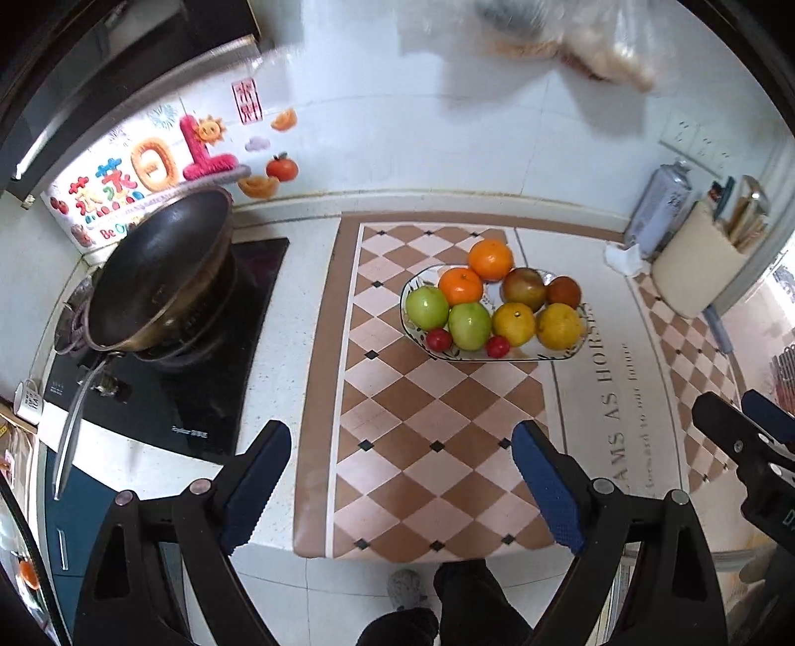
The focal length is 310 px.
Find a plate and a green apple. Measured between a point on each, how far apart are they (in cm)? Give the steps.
Plate: pixel (531, 351), depth ≈ 38.3 cm
Green apple: pixel (470, 319), depth ≈ 35.4 cm
Difference across the image ≈ 10.1 cm
Depth difference = 38.3 - 35.4 = 2.9 cm
Total distance = √(difference across the image² + depth difference²) = √(10.1² + 2.9²) = 10.5 cm
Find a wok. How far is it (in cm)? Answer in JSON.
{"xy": [161, 270], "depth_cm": 41.0}
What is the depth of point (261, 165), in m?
0.45
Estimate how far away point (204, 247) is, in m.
0.41
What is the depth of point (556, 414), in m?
0.35
